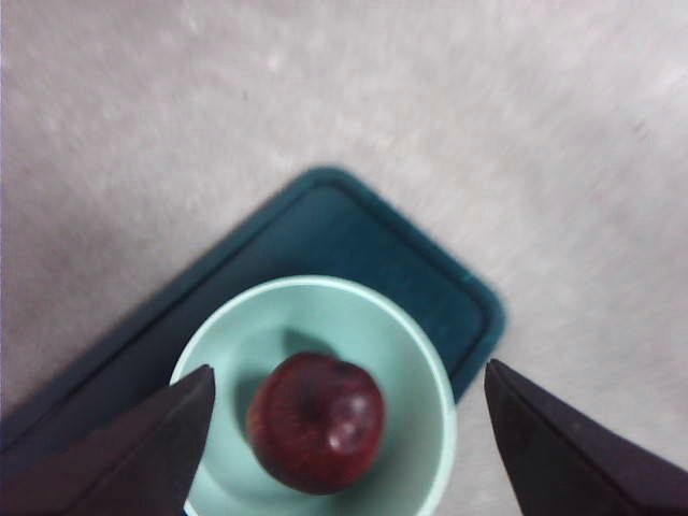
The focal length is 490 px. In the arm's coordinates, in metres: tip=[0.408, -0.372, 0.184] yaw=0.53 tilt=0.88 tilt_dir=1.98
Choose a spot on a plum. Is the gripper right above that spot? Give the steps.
Plum: pixel (314, 423)
Spot straight below the gripper: (323, 438)
Gap right in the picture ≈ -0.004 m
Gap up in the picture ≈ 0.006 m
Picture right, in the arm's axes = (cos(yaw), sin(yaw)) = (cos(0.53), sin(0.53)) = (0.863, 0.506)
Picture up, in the arm's axes = (-sin(yaw), cos(yaw)) = (-0.506, 0.863)
Move = gap right · picture right + gap up · picture up = -0.004 · (0.863, 0.506) + 0.006 · (-0.506, 0.863) = (-0.006, 0.003) m
Target = tip + move = (0.408, -0.372) + (-0.006, 0.003) = (0.402, -0.369) m
Distance to move = √((-0.006)² + 0.003²) = 0.007 m
Lined up (within 0.02 m)? 0.007 < 0.02, so yes
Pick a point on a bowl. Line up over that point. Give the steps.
Bowl: pixel (419, 431)
Spot straight below the gripper: (323, 438)
Gap right in the picture ≈ 0.047 m
Gap up in the picture ≈ 0.007 m
Picture right, in the arm's axes = (cos(yaw), sin(yaw)) = (cos(0.53), sin(0.53)) = (0.863, 0.506)
Picture up, in the arm's axes = (-sin(yaw), cos(yaw)) = (-0.506, 0.863)
Move = gap right · picture right + gap up · picture up = 0.047 · (0.863, 0.506) + 0.007 · (-0.506, 0.863) = (0.037, 0.030) m
Target = tip + move = (0.408, -0.372) + (0.037, 0.030) = (0.445, -0.342) m
Distance to move = √(0.037² + 0.030²) = 0.048 m
Lined up before the move (within 0.02 m)? 0.048 ≥ 0.02, so no
